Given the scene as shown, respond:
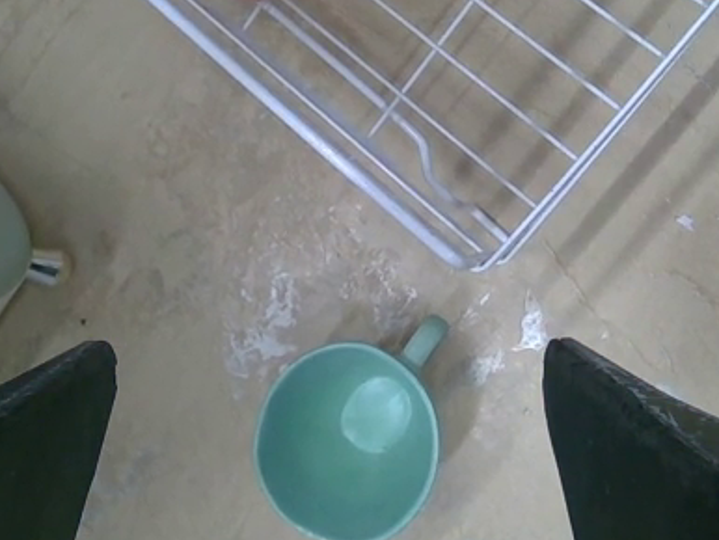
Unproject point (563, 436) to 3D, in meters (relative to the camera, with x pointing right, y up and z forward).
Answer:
(0.038, -0.031, 0.135)

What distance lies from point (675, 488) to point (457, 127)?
0.294 meters

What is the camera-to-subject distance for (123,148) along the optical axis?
42.8cm

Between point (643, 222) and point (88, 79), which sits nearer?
point (643, 222)

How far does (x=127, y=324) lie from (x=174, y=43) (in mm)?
168

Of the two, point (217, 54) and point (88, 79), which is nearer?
point (217, 54)

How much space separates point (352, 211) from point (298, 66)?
85 mm

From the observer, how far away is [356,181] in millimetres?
233

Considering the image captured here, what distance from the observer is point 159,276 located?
1.399 ft

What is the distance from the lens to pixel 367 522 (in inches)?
13.47

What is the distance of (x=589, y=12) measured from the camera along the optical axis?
1.113ft

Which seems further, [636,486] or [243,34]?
[243,34]

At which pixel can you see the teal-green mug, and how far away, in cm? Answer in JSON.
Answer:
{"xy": [345, 445], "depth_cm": 38.6}

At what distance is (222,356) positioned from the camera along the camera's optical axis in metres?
0.417

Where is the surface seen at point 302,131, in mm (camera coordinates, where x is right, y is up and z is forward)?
(-19, 46, 237)

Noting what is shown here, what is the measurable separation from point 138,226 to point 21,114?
0.366ft

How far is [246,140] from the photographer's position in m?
0.402

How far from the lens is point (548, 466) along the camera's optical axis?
14.25 inches
